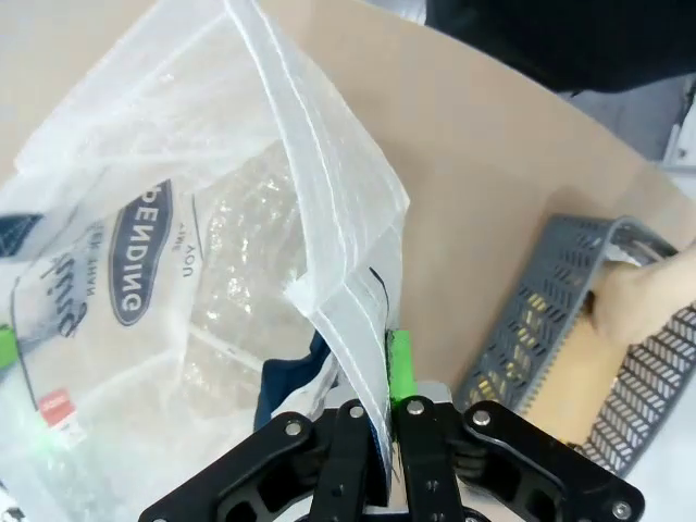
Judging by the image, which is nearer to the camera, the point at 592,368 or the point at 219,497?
the point at 219,497

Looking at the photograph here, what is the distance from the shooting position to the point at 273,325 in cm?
40.8

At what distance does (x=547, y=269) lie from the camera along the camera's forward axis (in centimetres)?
36.6

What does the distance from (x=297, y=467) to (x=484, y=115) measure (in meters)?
0.39

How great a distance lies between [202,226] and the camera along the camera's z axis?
372 millimetres

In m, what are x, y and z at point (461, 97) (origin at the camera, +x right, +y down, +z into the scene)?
(0.119, -0.180, 0.377)

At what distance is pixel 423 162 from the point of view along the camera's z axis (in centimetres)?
39.4

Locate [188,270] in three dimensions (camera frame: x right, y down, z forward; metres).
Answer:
(-0.163, 0.002, 0.379)

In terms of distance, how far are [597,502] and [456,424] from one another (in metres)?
0.05

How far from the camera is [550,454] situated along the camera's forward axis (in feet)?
0.26

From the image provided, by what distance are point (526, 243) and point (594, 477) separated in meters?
0.39

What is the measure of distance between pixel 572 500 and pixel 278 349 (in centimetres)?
37.3

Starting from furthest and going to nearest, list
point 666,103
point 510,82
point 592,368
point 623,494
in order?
point 666,103 → point 592,368 → point 510,82 → point 623,494

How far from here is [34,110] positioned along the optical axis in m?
0.35

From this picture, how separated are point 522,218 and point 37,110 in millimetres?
606

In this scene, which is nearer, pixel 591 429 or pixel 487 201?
pixel 487 201

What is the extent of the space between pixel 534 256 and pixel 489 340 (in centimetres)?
11.0

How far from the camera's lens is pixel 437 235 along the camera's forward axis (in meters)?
0.41

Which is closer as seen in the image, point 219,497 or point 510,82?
point 219,497

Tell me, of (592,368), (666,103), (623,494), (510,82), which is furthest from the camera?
(666,103)

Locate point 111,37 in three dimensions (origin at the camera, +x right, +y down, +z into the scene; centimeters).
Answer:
(-27.6, -26.8, 34.1)

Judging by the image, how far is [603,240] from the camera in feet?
0.92

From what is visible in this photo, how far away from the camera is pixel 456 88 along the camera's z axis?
37.5 centimetres
